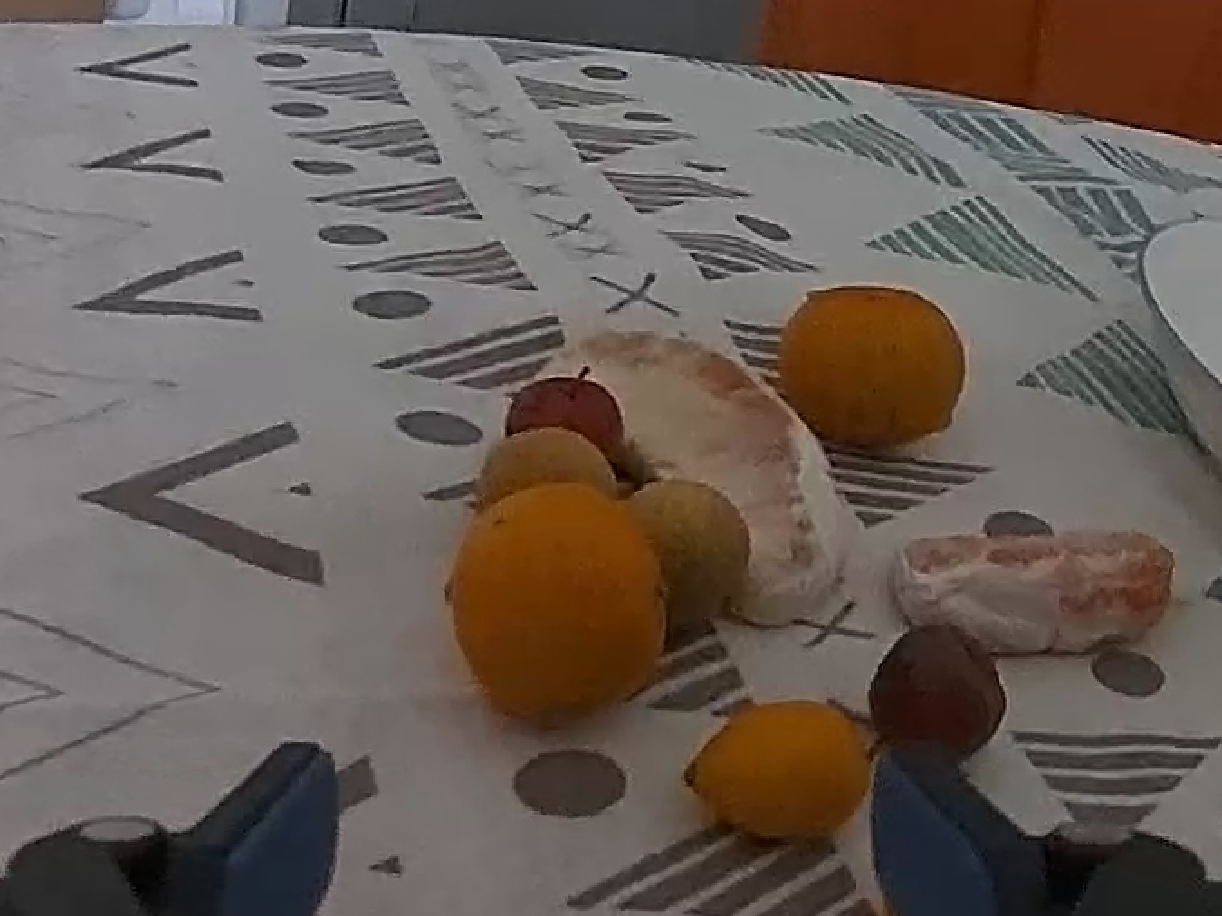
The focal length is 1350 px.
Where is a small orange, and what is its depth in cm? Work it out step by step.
Position in the image: (781, 768)
Endpoints: (731, 824), (844, 711)
Size in the image = √((844 - 731)² + (824 - 711)²) = 160 px
Real size ≈ 2.5 cm
Depth = focal length · real size / size in the image = 1350 · 2.5 / 160 = 21.1 cm
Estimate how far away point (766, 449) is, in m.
0.277
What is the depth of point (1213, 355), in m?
0.369
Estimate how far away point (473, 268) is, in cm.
34.4
